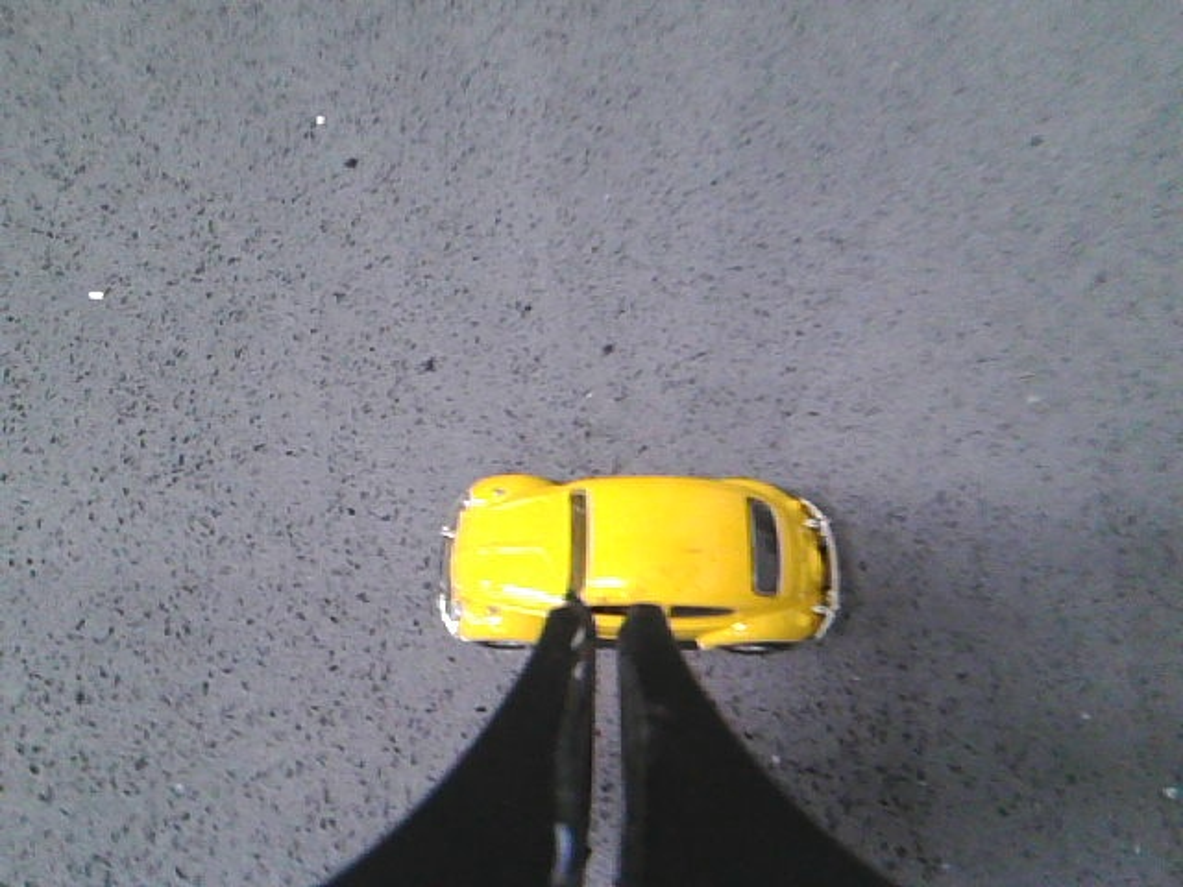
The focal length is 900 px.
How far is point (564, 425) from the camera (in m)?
0.291
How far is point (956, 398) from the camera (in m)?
0.293
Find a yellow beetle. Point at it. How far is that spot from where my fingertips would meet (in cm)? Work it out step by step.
Where the fingertips would meet: at (603, 669), depth ≈ 11.7 cm
Yellow beetle: at (732, 555), depth ≈ 23.7 cm
Ahead = object depth - fingertip depth = 23.7 - 11.7 = 12.0 cm
Right of the fingertips ≈ 3.5 cm
Down from the fingertips ≈ 0.3 cm
Straight-line distance = √(ahead² + right² + down²) = √(12.0² + 3.5² + 0.3²) = 12.5 cm
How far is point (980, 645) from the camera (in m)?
0.261
